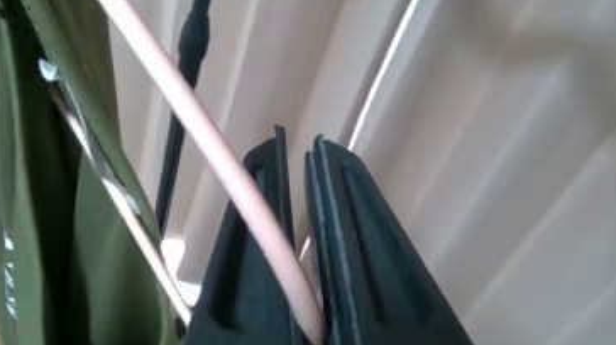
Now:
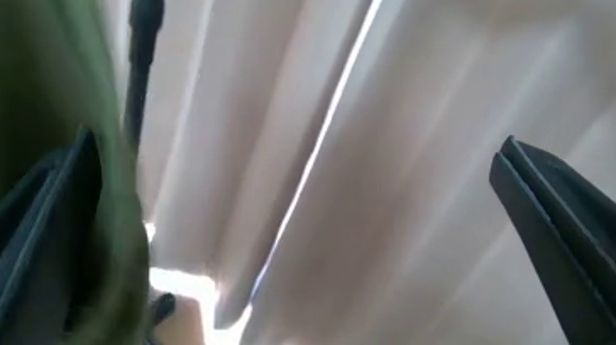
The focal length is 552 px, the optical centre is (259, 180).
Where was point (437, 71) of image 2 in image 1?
[452, 102]
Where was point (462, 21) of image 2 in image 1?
[474, 57]
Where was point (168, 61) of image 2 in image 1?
[207, 88]
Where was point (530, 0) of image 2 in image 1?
[534, 40]
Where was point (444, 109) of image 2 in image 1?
[458, 135]
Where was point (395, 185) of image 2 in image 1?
[412, 206]
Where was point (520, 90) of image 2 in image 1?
[526, 120]
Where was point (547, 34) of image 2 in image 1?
[549, 70]
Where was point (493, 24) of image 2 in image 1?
[501, 60]
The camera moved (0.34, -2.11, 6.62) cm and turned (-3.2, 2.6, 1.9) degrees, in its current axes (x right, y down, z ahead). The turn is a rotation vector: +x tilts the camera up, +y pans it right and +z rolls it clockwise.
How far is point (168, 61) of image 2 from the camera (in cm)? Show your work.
In image 1: (207, 88)
Lens distortion: small
Corrected for the turn = (207, 88) rotated by (3.2, -2.6, -1.9) degrees = (177, 58)
Parallax in x = 177 − 168 = 9 px, too small to triangulate
Depth ≈ 82.9 cm
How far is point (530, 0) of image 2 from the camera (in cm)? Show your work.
In image 1: (534, 40)
Lens distortion: small
Corrected for the turn = (534, 40) rotated by (3.2, -2.6, -1.9) degrees = (502, 1)
Parallax in x = 502 − 530 = -28 px
Pixels from centre = 502 − 259 = 243 px
Depth = (focal length × move right − pixels from centre × move ahead) ÷ parallax = (552 × 0.34 − 243 × 6.62) ÷ (-28) = (187.68 − 1608.66) ÷ (-28) = -1420.98 ÷ (-28) = 50.7 cm
